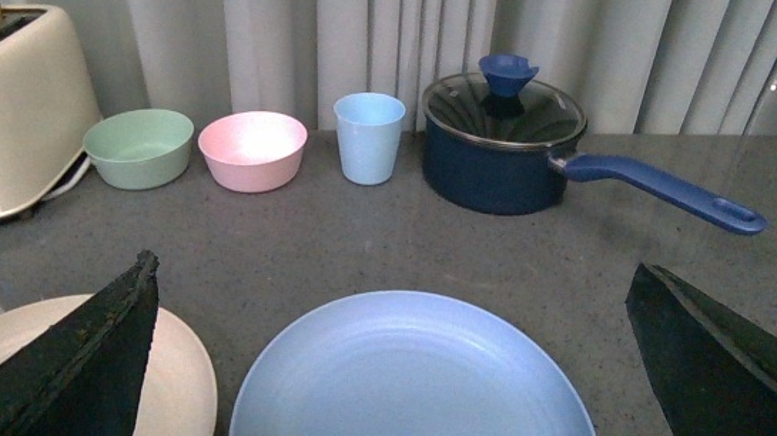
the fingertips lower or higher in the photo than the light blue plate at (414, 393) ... Higher.
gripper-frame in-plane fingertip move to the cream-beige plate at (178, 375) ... Left 11.9 centimetres / down 25.2 centimetres.
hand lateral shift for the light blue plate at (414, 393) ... Right 4.1 centimetres.
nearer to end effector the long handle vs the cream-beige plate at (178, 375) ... The cream-beige plate.
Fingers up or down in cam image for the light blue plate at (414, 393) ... Down.
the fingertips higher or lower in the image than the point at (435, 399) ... Higher.
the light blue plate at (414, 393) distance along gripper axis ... 17.7 centimetres.
